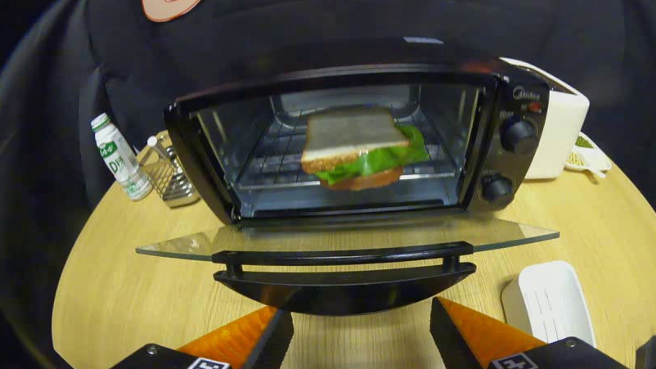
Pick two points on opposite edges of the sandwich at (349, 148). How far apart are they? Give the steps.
True span ≈ 10.8 cm
Edge pixels: (304, 148), (424, 148)
Span in pixels = 424 - 304 = 120 px
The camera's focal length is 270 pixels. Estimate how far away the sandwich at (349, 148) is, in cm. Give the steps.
Depth = focal length * true span / span in pixels = 270 * 10.8 / 120 = 24.3 cm
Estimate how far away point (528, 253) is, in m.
0.25
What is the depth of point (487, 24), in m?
0.46
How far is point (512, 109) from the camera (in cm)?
17.6
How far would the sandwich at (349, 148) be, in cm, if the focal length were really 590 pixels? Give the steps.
Depth = focal length * true span / span in pixels = 590 * 10.8 / 120 = 53.1 cm
